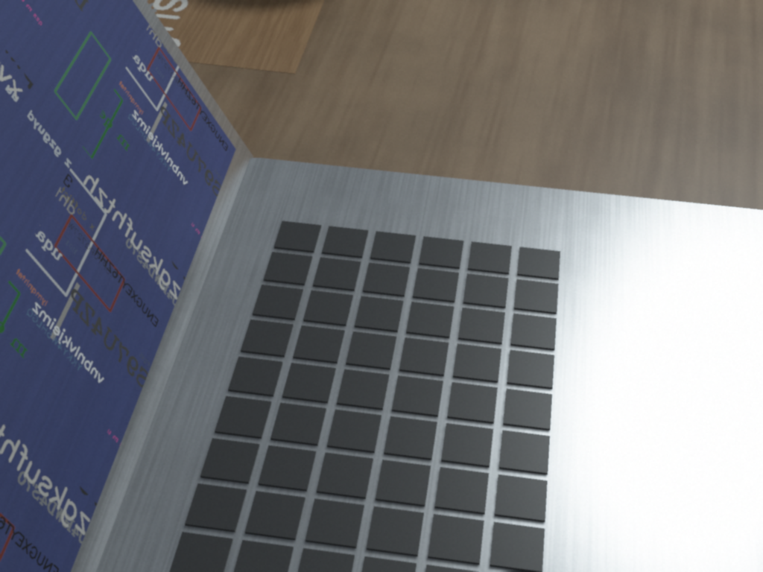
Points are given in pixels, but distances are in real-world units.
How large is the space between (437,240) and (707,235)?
108 mm

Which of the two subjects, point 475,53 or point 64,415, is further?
point 475,53

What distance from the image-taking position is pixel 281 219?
489 mm

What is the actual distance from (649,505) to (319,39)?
1.041 ft

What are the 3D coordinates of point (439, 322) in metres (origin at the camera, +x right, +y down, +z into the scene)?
(0.021, 0.013, 0.446)

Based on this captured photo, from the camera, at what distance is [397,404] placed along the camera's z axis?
0.416 m

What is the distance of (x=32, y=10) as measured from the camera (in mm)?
409

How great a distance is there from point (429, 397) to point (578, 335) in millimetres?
64

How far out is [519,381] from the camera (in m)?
0.425

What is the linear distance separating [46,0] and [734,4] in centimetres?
38.1

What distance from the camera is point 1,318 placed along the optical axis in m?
0.357

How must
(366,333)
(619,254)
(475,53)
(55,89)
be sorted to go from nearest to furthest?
1. (55,89)
2. (366,333)
3. (619,254)
4. (475,53)

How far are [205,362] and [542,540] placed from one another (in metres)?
0.135

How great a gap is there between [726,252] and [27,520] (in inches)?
11.14

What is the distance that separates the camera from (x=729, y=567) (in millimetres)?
371

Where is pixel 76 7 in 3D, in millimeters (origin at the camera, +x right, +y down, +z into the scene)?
(-108, -99, 432)

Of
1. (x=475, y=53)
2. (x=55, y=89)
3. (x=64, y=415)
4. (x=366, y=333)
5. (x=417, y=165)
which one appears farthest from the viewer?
(x=475, y=53)

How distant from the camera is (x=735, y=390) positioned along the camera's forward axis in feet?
1.395

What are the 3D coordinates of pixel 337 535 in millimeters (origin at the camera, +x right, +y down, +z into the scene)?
(-13, 77, 376)

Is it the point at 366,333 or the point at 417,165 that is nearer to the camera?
the point at 366,333

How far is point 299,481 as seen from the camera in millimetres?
391

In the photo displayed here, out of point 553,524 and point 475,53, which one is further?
point 475,53

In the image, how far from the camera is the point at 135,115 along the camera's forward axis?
1.469 feet
